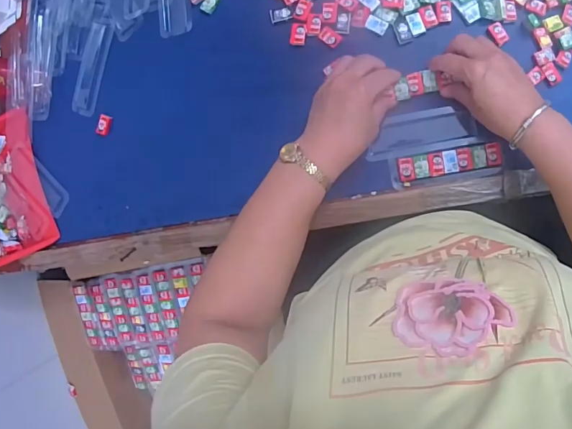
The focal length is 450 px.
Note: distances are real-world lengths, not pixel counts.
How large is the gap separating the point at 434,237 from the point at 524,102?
159 millimetres

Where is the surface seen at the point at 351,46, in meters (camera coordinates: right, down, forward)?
(0.071, -0.196, 0.488)

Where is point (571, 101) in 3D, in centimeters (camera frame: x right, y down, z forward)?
(33.3, -13.6, 43.5)

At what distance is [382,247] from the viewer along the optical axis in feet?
1.323

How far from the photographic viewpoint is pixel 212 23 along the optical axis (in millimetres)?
527

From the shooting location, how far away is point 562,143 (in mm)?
353

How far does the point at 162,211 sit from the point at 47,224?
21.8 centimetres

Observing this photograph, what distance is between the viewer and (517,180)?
45.0cm

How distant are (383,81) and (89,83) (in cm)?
41.4

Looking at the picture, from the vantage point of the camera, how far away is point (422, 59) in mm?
477

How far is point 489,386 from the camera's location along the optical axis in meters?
0.204

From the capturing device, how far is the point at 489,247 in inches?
13.41

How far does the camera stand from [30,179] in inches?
24.41

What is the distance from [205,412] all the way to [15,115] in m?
0.574

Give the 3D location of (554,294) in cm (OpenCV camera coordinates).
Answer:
(16.9, 5.3, 24.3)

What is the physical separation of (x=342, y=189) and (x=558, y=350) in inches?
13.84

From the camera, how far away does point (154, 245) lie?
559 mm

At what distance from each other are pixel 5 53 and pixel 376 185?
2.160ft
